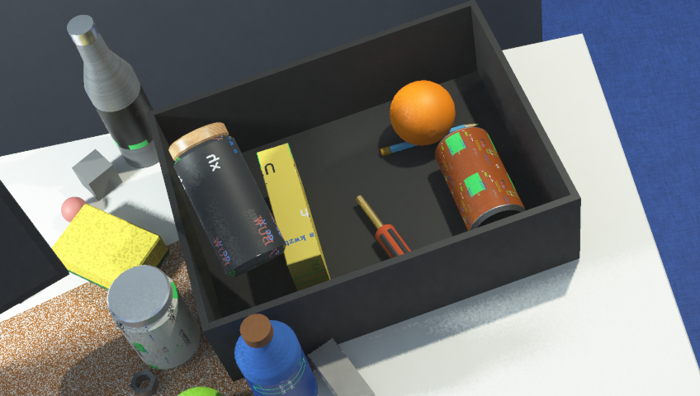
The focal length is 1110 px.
- the screwdriver located at (x=385, y=233) distance from viewpoint: 4 feet
- measured depth of the box located at (x=293, y=217): 4 feet
- camera depth of the bottle located at (x=115, y=94): 4 feet
- the point at (x=380, y=340)–the nut located at (x=140, y=379) distance: 1 foot
- depth reading for the point at (x=119, y=323): 4 feet
- the point at (x=66, y=280) z-depth: 4 feet
- distance the screwdriver located at (x=385, y=233) to the bottle located at (x=115, y=94): 1 foot
